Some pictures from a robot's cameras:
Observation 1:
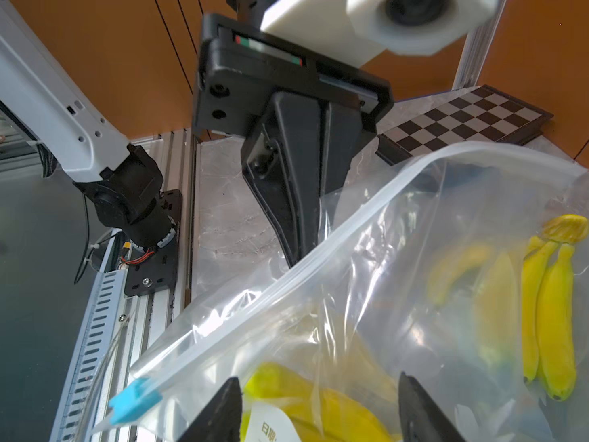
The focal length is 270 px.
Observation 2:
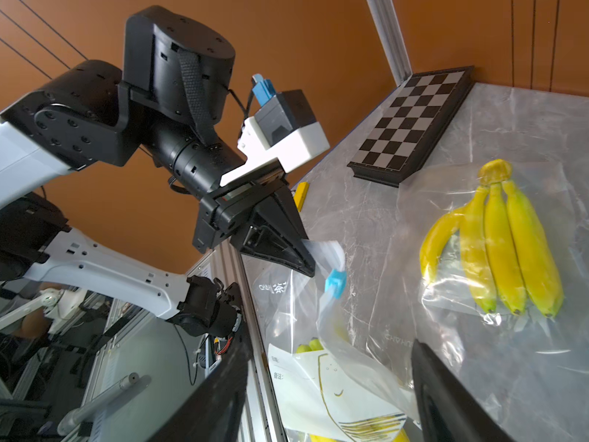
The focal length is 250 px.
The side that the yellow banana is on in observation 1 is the right.
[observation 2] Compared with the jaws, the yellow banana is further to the right in the image.
